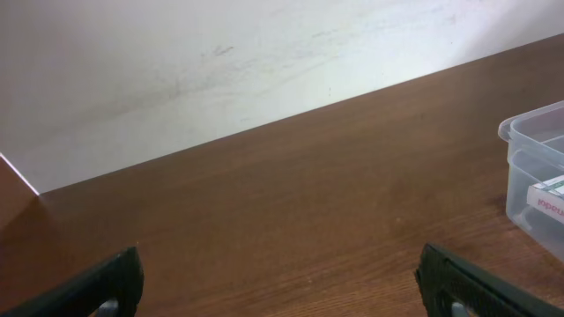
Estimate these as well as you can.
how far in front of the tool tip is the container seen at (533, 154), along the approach Around 0.127 meters forward.
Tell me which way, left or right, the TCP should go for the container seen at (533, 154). Looks like right.
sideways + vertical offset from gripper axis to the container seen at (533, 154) Shift 0.193 meters right and 0.020 meters down.
